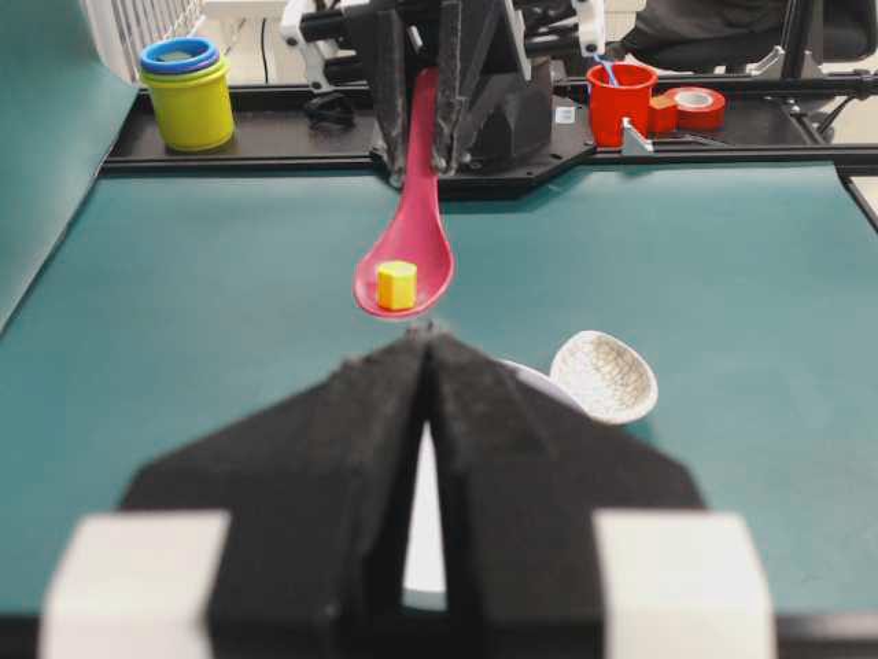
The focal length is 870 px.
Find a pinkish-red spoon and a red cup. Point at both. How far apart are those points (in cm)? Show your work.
Pinkish-red spoon: pixel (413, 239), depth ≈ 30.4 cm
Red cup: pixel (611, 103), depth ≈ 84.1 cm
Difference in the image plane ≈ 26.0 cm
Depth difference = 84.1 − 30.4 = 53.7 cm
Total distance = √(difference in the image plane² + depth difference²) = √(26.0² + 53.7²) = 59.7 cm
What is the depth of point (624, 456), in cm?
6.9
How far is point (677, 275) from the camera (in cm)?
66.7
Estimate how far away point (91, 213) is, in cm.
77.5
